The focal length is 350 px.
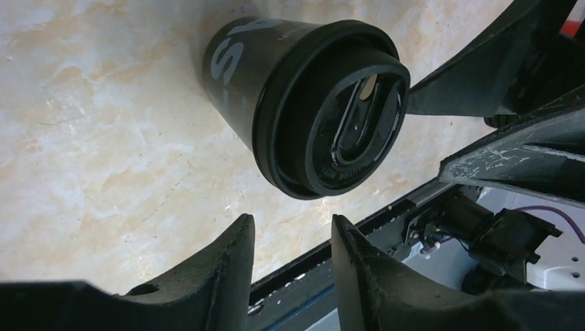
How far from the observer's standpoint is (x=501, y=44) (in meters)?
0.19

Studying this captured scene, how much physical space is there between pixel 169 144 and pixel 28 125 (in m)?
0.08

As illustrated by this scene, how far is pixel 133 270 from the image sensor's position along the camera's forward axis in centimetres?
26.6

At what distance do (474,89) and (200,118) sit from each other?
0.17m

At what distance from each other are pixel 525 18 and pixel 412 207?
13.88 inches

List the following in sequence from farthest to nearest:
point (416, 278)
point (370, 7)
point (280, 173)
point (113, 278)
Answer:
1. point (370, 7)
2. point (113, 278)
3. point (280, 173)
4. point (416, 278)

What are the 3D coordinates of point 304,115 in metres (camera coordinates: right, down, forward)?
(0.005, -0.020, 0.140)

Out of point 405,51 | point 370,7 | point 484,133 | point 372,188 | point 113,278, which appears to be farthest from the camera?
point 484,133

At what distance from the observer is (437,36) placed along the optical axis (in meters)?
0.35

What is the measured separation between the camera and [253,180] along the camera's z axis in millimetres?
297

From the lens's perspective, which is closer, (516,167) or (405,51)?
(516,167)

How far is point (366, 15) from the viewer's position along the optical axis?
282 millimetres

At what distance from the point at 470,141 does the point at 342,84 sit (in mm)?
448

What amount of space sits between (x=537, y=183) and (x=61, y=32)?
0.24 meters

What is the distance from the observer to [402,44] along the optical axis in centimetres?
32.4

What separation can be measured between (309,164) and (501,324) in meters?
0.12

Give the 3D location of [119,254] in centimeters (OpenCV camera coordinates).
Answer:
(-12.7, 6.5, 25.2)

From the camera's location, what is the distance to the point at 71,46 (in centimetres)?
17.7

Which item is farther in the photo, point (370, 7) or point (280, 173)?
point (370, 7)

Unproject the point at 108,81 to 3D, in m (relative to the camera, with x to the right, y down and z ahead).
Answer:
(-0.103, -0.047, 0.195)

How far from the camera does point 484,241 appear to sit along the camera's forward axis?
0.48 m

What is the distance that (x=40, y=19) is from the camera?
0.543 feet

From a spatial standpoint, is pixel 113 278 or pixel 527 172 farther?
pixel 113 278
